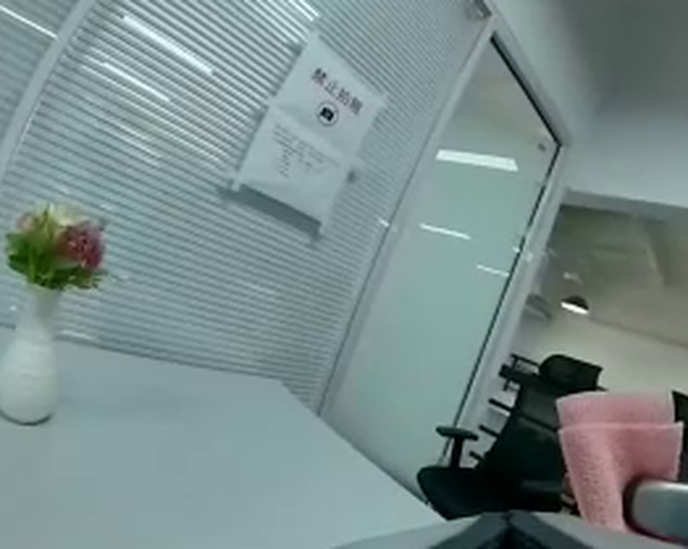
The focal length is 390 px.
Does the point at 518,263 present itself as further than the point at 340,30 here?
Yes

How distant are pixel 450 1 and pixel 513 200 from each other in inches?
41.78

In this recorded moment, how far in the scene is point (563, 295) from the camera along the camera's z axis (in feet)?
15.028

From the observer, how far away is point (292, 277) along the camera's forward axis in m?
1.354

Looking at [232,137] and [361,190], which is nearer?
[232,137]

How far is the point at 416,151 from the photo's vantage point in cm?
153.0

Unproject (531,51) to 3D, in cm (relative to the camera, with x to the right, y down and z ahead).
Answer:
(86.3, -119.5, 176.7)

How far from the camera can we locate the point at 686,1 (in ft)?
5.659

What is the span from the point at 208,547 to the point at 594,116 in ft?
9.372

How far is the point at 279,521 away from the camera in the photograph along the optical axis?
559 millimetres

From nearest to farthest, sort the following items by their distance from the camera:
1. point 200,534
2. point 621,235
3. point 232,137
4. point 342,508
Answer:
point 200,534, point 342,508, point 232,137, point 621,235

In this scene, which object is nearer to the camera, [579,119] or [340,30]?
[340,30]

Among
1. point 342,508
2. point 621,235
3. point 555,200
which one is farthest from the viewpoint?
point 621,235

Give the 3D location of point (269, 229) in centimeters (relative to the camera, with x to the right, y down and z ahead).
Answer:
(-22.8, -13.5, 128.6)

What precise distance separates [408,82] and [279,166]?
59.4 cm

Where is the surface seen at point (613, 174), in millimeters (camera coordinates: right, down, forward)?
(1510, -646, 1924)

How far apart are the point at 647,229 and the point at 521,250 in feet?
9.808

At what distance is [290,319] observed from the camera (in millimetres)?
1370

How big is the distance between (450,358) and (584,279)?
3.529 m

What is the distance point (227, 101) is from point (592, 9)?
92.49 inches

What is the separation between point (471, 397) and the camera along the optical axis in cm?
200.9

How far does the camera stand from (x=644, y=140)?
183.5cm

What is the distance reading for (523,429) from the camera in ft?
5.605
